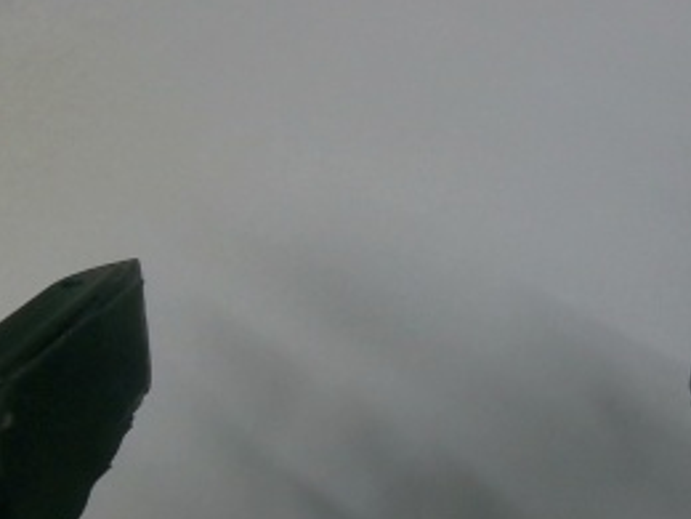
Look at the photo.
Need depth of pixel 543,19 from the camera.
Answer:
23.4 cm
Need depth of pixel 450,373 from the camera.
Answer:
14.9 cm
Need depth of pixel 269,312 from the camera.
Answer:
16.2 cm
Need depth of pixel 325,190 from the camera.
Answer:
18.6 cm
